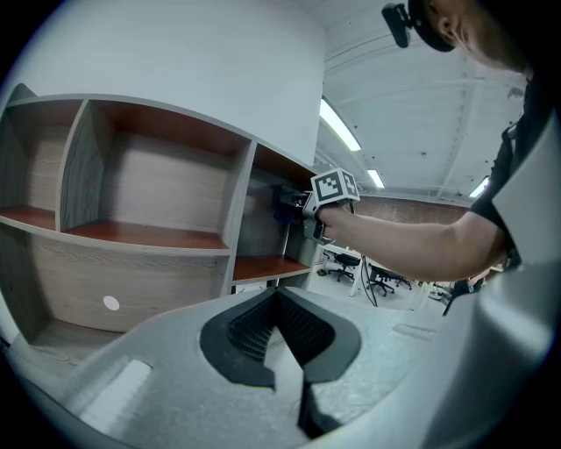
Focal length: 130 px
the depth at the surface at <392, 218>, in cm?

Roughly 392.4cm.

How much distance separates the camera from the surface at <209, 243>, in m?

Around 0.236m.

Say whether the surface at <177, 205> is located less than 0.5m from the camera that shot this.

Yes

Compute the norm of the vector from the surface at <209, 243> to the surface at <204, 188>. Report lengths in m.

Close to 0.146m.

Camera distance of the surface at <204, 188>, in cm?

Looks like 29.7cm.

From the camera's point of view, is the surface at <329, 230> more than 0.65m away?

No

